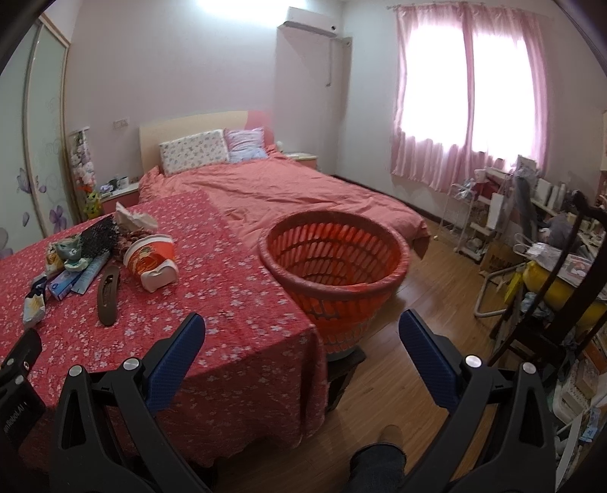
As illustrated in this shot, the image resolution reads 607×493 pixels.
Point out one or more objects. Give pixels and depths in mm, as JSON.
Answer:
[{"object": "basket", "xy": [333, 262], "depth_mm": 573}]

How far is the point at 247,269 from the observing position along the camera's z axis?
31.8 cm

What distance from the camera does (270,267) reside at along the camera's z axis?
33.8 cm

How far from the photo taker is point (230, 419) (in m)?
0.24

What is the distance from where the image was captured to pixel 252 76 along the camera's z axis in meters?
2.05

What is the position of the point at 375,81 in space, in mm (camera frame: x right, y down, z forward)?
(893, -2088, 2296)

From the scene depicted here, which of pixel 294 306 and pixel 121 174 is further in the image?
pixel 121 174

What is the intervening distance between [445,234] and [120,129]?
3.38m

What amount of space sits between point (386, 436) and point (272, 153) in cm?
253.9

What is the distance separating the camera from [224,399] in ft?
0.69

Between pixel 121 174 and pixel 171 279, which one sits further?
pixel 121 174

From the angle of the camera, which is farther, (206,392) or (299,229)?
(299,229)

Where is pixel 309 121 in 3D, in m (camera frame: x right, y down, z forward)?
(0.067, -1.655, 2.739)

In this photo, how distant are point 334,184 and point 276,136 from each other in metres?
1.46

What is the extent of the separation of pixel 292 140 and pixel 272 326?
114.10 inches

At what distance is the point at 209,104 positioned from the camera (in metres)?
1.96

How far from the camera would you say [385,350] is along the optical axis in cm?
98.7

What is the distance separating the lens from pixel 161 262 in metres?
0.27
